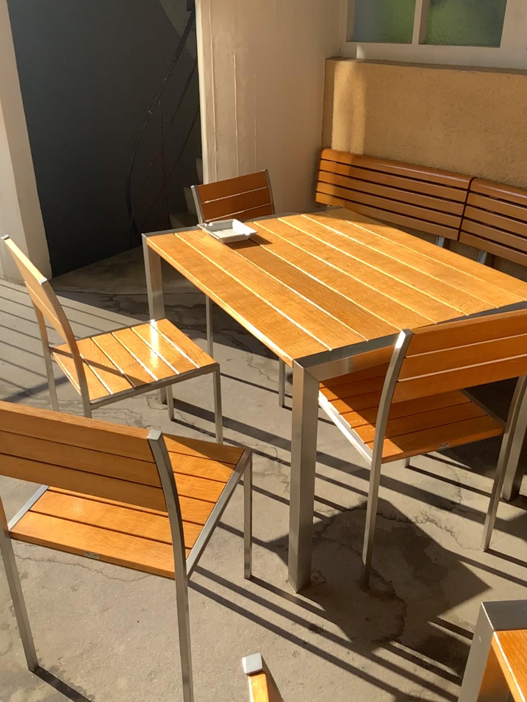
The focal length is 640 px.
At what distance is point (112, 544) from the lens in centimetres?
140

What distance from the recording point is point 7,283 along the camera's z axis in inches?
156

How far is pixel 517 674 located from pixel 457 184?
8.65 feet

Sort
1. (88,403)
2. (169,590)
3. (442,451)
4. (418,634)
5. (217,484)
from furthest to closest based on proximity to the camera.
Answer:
(442,451)
(88,403)
(169,590)
(418,634)
(217,484)

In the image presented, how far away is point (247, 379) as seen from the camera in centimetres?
298

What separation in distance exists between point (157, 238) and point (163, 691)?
1.51 meters

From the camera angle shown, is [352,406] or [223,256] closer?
[352,406]

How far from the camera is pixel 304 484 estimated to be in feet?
6.69

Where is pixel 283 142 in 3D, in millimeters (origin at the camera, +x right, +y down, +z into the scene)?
(113, -1185, 3660)

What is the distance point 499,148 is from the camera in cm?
291

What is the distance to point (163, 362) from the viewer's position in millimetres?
2106

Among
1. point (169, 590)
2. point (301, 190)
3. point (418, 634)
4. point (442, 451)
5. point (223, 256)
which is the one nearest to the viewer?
point (418, 634)

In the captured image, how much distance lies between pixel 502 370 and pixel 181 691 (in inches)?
45.2

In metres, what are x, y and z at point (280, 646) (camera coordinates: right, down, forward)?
(0.04, 0.78, 1.69)

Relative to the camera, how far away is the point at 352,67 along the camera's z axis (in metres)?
3.43

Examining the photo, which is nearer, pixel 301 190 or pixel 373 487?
pixel 373 487

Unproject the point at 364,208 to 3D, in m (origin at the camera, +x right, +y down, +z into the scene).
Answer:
(0.56, -0.80, 3.60)

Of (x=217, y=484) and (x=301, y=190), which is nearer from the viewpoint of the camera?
(x=217, y=484)

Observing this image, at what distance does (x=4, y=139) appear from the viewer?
357 cm

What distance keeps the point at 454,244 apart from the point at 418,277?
1.24 meters

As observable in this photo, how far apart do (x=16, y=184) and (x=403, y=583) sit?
306 cm

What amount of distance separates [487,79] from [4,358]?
2.60 meters

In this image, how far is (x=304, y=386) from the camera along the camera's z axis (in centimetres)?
188
